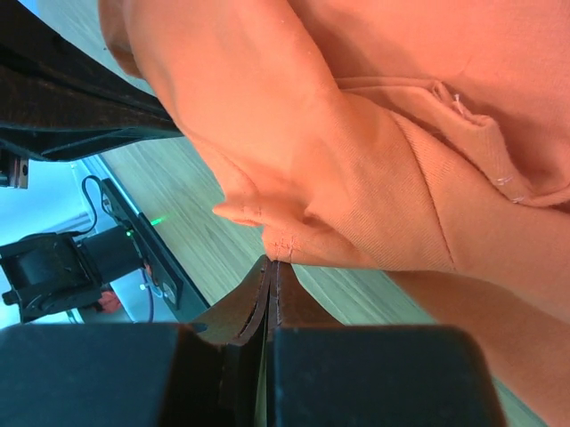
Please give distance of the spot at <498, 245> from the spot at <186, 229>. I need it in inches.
About 11 inches.
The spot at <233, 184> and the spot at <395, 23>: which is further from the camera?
The more distant is the spot at <233, 184>.
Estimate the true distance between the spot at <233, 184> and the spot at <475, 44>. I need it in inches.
It's about 4 inches.
